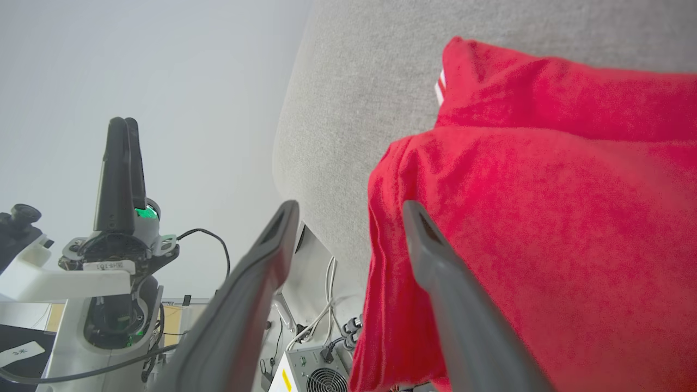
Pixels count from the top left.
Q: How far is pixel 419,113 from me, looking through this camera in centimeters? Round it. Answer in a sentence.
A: I'd estimate 18 cm.
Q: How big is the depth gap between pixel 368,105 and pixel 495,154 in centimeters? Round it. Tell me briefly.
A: Roughly 11 cm farther from the camera.
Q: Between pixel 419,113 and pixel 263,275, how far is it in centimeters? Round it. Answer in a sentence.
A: It's about 14 cm.
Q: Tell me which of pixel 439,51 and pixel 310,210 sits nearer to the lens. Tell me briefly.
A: Pixel 439,51, by the look of it.
